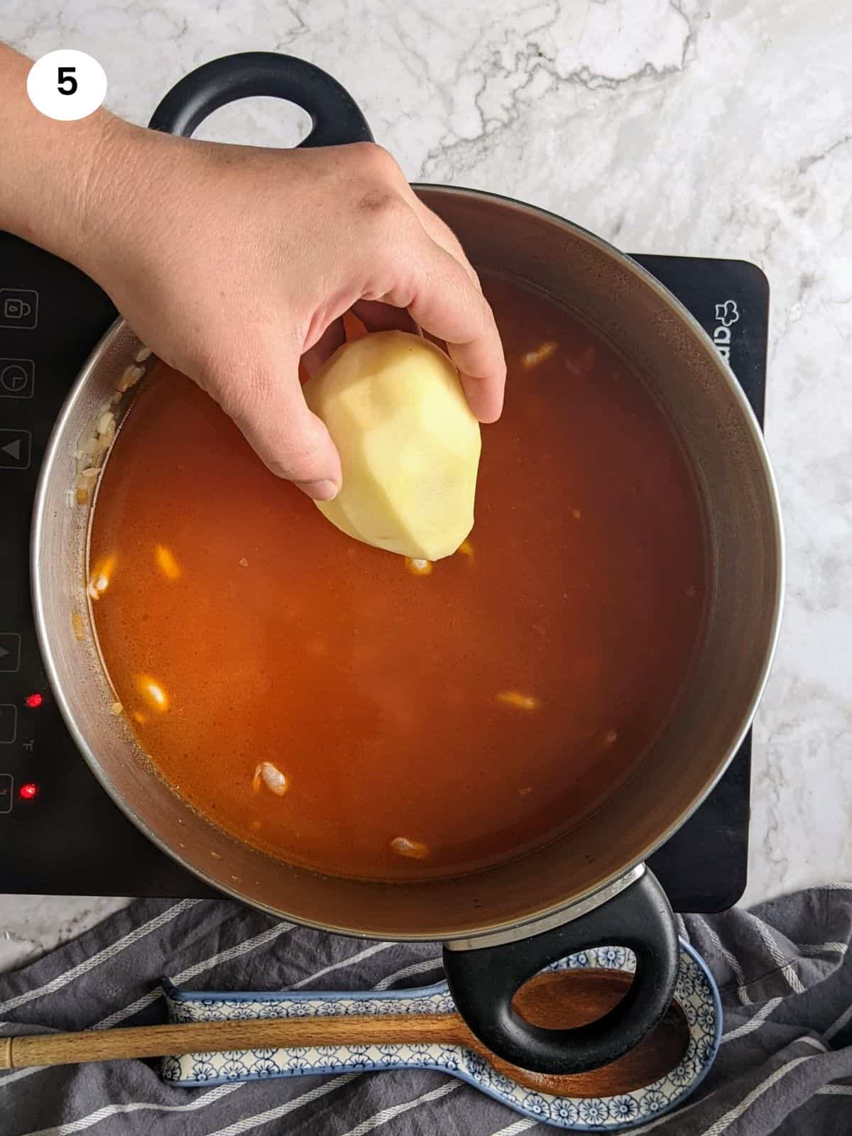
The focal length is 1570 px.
Camera-wise, the pot rim at pixel (558,904) or the blue floral spoon rest at pixel (444,1054), which is closer?
=> The pot rim is nearer.
How far is the peeled potato at pixel (399,443) from me, looking through this camera?
=> Its depth is about 512 mm.
I'm curious how wide the pot rim at pixel (558,904) is.
=> Roughly 250 mm.
What is the real-world size of the peeled potato at pixel (399,443) at its longest?
=> I'd say 76 mm.
For the log: distance between the blue floral spoon rest at pixel (444,1054) and the pot rim at pixel (558,904)?
=> It comes to 128 mm.
What length does the blue floral spoon rest at pixel (444,1054) have?
=> I make the blue floral spoon rest at pixel (444,1054) about 209 mm.
